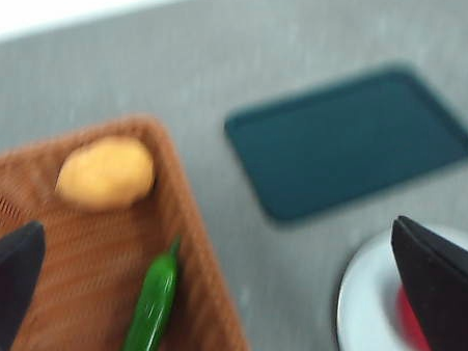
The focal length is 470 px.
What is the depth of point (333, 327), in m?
0.42
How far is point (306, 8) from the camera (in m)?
0.74
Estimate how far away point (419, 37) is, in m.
0.68
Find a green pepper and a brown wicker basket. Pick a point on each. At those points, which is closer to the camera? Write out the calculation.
Green pepper: at (156, 299), depth ≈ 39.9 cm
Brown wicker basket: at (99, 258), depth ≈ 45.9 cm
Comparison: 39.9 < 45.9
Closer: green pepper
